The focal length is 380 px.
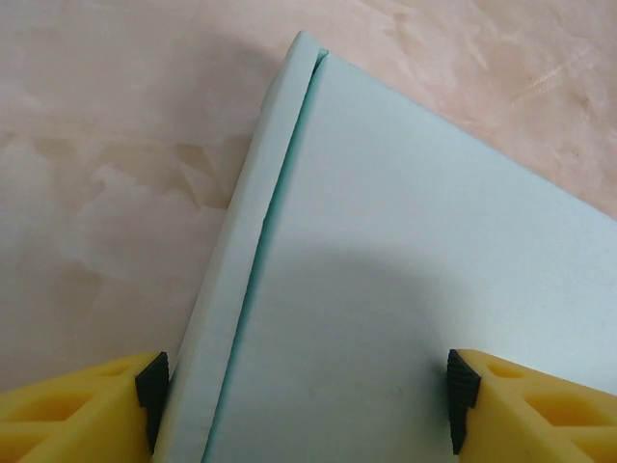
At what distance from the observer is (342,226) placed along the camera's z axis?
0.297 feet

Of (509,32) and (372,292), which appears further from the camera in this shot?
(509,32)

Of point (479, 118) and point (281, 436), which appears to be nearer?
point (281, 436)

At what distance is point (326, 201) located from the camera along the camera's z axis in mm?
90

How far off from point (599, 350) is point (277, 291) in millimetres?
107

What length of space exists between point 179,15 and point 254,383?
11.9 cm

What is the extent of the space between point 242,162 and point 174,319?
54 mm

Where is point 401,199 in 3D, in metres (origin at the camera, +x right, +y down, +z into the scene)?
(0.026, -0.009, 0.099)

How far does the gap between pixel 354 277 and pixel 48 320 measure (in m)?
0.08

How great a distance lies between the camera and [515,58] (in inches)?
7.98

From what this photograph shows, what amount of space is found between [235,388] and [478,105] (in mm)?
172

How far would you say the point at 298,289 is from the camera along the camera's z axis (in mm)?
84

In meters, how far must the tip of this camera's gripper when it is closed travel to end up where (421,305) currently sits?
0.03

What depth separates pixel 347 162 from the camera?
9.4cm

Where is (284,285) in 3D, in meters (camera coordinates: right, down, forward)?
(-0.004, 0.011, 0.083)

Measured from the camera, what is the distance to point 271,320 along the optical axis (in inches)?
3.18

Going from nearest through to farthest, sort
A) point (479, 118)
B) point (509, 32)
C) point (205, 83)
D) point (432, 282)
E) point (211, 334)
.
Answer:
1. point (211, 334)
2. point (432, 282)
3. point (205, 83)
4. point (479, 118)
5. point (509, 32)

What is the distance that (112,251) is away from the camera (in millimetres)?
104

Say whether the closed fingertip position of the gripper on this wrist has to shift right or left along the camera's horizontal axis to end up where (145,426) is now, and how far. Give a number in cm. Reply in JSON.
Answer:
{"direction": "left", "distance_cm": 3.5}

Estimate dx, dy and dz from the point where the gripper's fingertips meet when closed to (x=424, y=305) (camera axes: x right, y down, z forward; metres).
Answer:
(0.030, -0.016, 0.002)

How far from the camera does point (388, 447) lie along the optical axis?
88 millimetres

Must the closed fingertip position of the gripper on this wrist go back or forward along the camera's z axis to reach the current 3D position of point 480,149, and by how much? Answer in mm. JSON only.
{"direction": "forward", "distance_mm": 19}

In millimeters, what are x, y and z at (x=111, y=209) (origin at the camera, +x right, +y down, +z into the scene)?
(-54, -7, 106)

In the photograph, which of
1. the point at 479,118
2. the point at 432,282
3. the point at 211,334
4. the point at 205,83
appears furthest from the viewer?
the point at 479,118

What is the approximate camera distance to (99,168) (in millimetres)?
107

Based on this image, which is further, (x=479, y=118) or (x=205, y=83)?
(x=479, y=118)

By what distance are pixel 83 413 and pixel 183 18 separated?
0.12 metres
